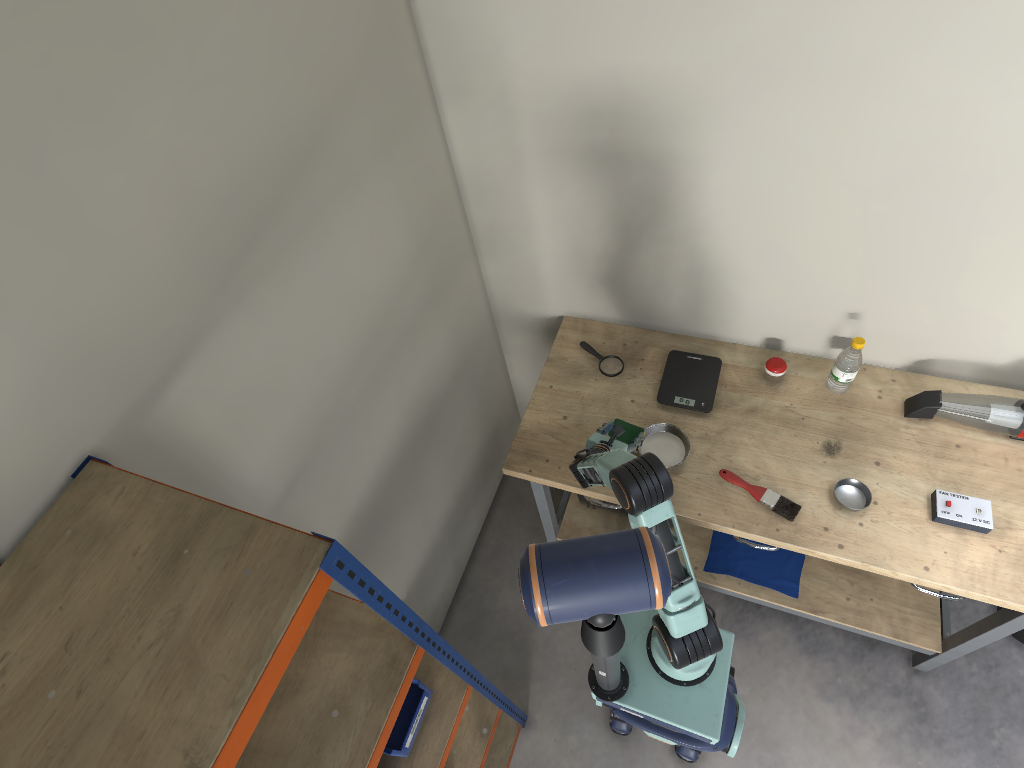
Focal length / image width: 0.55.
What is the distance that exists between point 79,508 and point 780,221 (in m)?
1.594

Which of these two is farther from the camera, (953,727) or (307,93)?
(953,727)

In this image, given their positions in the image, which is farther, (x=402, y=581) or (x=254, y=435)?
(x=402, y=581)

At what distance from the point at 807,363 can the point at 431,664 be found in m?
1.418

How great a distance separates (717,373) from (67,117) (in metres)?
1.663

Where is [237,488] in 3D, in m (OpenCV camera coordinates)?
(-0.557, 0.212, 1.163)

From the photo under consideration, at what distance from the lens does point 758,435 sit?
5.552ft

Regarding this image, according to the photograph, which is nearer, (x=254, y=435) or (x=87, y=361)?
(x=87, y=361)

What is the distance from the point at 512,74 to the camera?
1.429 meters

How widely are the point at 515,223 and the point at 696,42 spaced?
0.743 meters

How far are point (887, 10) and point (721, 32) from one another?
294mm

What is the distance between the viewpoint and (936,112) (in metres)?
1.174

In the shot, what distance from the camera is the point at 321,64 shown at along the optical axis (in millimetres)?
1150

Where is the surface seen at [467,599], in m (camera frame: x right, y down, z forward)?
(-0.189, 0.917, 2.440)

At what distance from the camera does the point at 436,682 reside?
1.390m

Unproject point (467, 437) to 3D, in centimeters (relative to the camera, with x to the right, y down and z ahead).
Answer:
(-17.5, 21.0, 225.2)

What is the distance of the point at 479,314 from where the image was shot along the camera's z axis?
6.973ft

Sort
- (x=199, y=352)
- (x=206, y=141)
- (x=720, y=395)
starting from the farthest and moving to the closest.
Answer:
(x=720, y=395), (x=199, y=352), (x=206, y=141)

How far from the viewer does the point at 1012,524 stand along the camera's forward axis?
1441 mm

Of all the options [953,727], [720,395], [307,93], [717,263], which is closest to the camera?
[307,93]

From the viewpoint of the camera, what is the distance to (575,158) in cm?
155.7

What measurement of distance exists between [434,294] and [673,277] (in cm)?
74.1

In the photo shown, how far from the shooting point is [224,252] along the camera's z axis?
1.022 m
